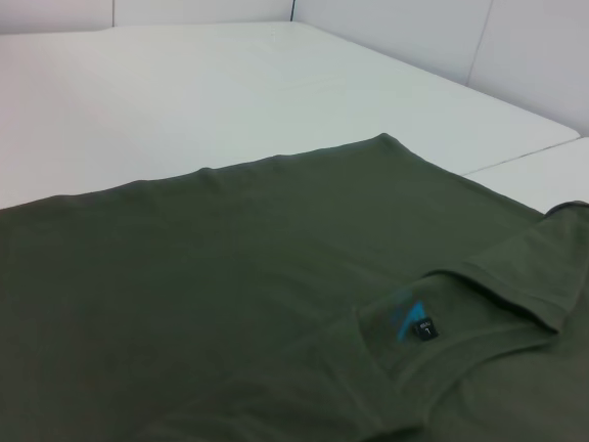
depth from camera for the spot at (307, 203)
54.7 centimeters.

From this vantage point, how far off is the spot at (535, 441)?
34.0 centimeters.

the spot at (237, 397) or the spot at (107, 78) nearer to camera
The spot at (237, 397).

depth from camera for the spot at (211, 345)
36.3 centimeters.

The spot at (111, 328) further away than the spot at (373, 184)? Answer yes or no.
No.

